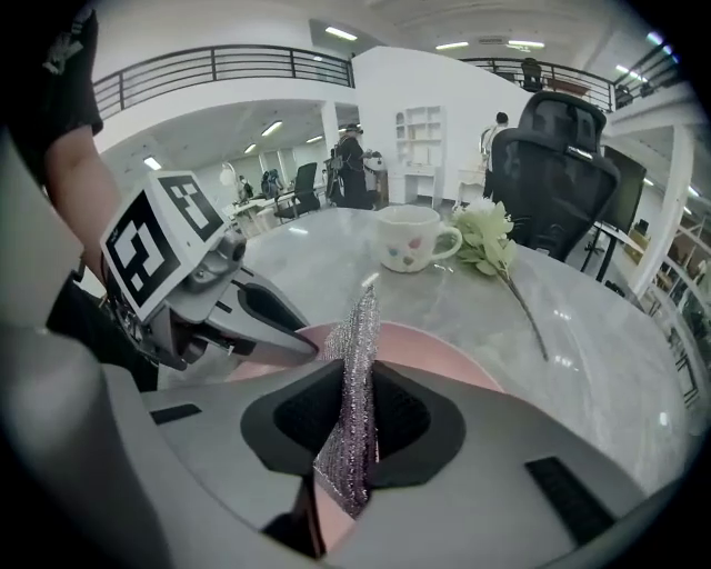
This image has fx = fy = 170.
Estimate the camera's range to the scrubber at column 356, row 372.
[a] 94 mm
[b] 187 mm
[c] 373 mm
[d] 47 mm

[a]

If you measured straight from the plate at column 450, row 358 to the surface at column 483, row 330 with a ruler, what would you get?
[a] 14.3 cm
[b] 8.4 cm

[b]

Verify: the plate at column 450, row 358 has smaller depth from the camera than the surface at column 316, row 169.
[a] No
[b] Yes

[b]

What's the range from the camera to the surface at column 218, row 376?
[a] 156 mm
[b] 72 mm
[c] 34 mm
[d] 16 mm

[a]

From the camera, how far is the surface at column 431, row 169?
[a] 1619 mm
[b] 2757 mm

[b]

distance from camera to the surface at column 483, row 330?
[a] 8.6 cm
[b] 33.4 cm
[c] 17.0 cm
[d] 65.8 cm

[c]

